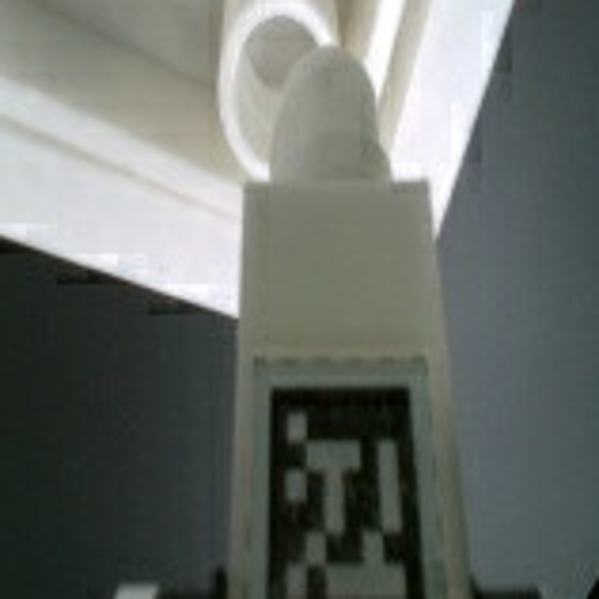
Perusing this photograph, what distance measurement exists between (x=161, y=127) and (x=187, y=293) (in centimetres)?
2.9

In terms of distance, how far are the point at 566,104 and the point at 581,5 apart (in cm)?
1.9

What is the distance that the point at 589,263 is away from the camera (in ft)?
0.719

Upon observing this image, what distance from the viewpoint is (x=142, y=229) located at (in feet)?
0.565

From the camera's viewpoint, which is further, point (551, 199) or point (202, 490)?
point (202, 490)

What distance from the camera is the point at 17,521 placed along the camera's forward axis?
0.258 m

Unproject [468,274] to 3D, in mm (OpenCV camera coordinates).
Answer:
(62, -5, 219)

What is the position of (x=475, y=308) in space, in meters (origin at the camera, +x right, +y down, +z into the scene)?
(0.066, 0.002, 0.225)

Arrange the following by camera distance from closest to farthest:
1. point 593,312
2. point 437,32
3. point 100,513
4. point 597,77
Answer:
1. point 437,32
2. point 597,77
3. point 593,312
4. point 100,513

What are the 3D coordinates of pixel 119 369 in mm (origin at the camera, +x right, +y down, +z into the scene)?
(-68, 15, 228)

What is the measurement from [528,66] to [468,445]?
99 mm

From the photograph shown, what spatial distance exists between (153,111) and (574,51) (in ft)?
0.423

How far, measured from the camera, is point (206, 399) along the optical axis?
236 millimetres

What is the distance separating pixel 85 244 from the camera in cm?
17.3

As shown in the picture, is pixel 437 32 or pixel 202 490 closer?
pixel 437 32

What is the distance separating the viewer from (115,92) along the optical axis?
16.6cm

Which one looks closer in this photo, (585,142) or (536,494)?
(585,142)

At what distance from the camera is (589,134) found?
19.9cm

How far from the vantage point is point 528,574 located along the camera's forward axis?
288 millimetres

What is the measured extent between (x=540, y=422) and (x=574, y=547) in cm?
5.7

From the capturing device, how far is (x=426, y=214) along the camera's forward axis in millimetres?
91

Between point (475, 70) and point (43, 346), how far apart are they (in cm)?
16.1

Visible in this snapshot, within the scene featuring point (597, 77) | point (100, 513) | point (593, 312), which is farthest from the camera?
point (100, 513)
